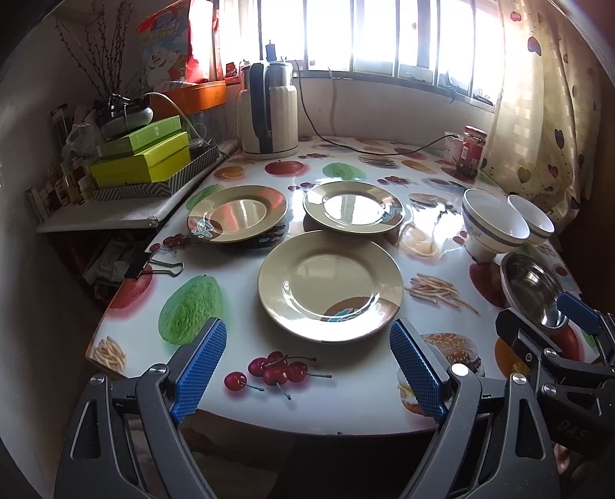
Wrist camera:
1. Does the spot at pixel (493, 307) fall at a range of less than 40 cm from the camera? Answer in JSON.
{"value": true}
2. Does the spot at pixel (117, 233) fall at a range of less than 30 cm from the camera? Answer in JSON.
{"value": false}
3. Does the spot at pixel (210, 107) fall at a range of less than 30 cm from the camera? Answer in JSON.
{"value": false}
4. Does the spot at pixel (452, 418) fall at a range of less than 3.3 cm from the camera? Answer in JSON.
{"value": false}
5. Does the spot at pixel (327, 270) fall at a range of less than 40 cm from the camera? Answer in JSON.
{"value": true}
6. Does the spot at pixel (109, 182) fall at a range of less than 70 cm from the camera? Answer in JSON.
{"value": true}
7. Determine the distance from the spot at pixel (452, 418) to the spot at pixel (197, 145). Give it in cm. Roughly is fine. Answer in JSON.
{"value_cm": 66}
8. Can you tell if the spot at pixel (197, 145) is more than 40 cm away from the camera? Answer in JSON.
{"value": true}
